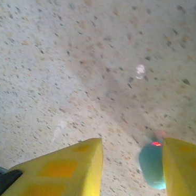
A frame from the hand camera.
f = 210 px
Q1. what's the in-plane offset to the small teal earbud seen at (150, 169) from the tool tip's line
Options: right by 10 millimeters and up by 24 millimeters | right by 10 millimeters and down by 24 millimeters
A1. right by 10 millimeters and down by 24 millimeters

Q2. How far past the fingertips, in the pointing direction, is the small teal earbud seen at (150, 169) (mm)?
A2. 8 millimeters.

